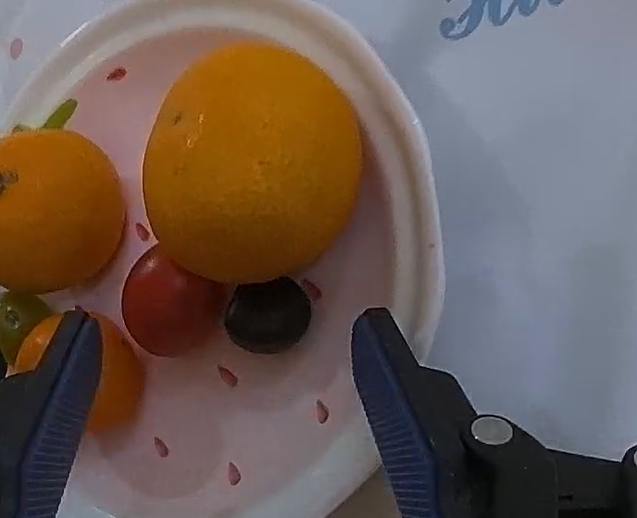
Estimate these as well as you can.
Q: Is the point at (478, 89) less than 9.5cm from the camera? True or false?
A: false
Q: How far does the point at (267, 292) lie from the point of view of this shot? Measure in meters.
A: Roughly 0.162m.
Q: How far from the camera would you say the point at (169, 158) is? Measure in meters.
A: Depth: 0.136m.
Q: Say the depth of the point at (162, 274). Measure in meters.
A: Estimated at 0.162m.
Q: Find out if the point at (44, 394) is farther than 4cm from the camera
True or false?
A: true
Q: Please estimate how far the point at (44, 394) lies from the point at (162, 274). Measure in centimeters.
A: Best guess: 7.7cm.
